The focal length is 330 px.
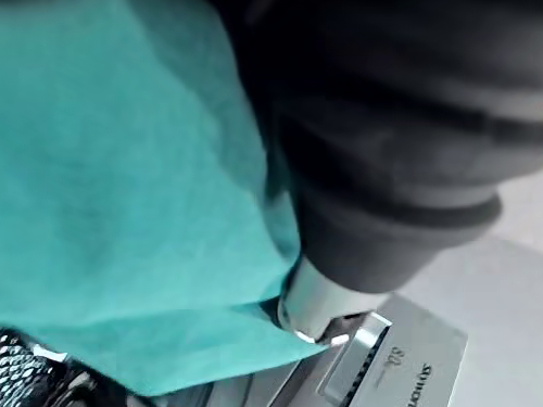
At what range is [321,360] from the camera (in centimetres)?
29.3

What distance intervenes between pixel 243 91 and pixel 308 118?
0.015 metres

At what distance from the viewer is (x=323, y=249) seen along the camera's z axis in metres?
0.076

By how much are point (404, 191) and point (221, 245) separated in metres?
0.040

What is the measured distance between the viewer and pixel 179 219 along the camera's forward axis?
73 mm

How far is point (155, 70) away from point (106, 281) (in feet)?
0.153

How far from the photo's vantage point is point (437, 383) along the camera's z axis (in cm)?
27.6

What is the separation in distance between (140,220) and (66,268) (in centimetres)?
1.9

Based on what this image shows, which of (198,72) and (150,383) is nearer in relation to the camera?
(198,72)

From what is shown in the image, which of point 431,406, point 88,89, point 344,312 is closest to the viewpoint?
point 88,89

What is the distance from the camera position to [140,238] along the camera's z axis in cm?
7.4

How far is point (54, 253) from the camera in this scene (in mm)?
70

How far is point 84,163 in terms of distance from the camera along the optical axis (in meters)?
0.066

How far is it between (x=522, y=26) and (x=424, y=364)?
0.310 metres

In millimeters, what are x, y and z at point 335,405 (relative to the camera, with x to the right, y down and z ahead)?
(53, 170, 262)

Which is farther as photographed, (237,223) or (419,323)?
(419,323)

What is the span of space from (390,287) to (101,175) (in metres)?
0.072

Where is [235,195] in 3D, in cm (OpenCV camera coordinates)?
(-0.8, -0.2, 7.1)

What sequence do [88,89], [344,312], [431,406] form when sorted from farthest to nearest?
[431,406]
[344,312]
[88,89]

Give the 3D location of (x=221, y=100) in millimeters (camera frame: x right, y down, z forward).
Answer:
(-10, -21, 68)

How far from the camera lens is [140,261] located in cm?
7.4

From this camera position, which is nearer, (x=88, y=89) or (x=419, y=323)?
(x=88, y=89)

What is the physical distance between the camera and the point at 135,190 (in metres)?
0.072
